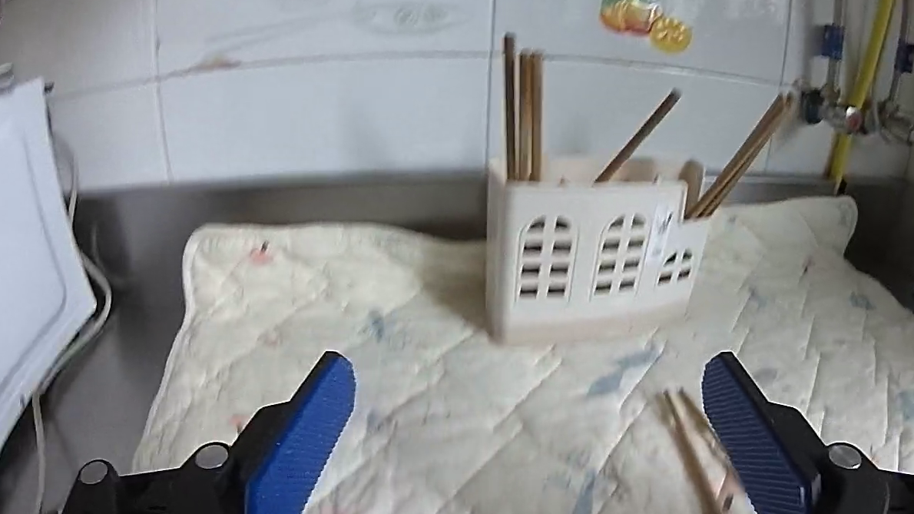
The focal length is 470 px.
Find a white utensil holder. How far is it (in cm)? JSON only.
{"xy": [581, 259], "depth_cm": 36.2}
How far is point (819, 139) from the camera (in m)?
0.514
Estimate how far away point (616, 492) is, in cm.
25.4
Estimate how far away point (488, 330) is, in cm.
40.0
